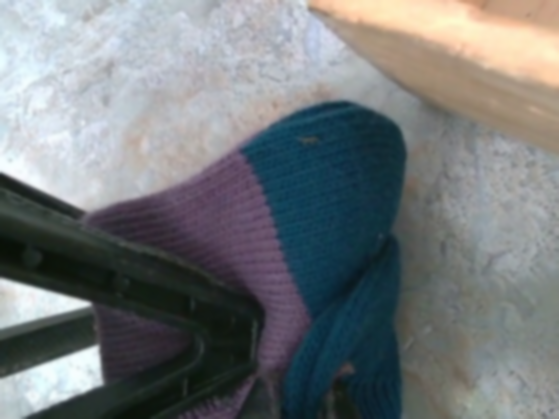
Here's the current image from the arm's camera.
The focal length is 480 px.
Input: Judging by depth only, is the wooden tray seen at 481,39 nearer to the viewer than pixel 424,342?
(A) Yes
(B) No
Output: A
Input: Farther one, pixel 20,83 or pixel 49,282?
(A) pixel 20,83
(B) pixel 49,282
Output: A
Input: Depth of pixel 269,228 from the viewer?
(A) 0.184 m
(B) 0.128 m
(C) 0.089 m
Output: C
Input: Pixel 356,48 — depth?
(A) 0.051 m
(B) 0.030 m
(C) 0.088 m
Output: C
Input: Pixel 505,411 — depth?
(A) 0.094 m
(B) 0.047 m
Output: A
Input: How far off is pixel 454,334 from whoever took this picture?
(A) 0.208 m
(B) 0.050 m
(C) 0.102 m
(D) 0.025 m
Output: C
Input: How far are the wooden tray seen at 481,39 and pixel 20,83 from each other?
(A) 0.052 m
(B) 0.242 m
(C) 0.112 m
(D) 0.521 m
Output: B
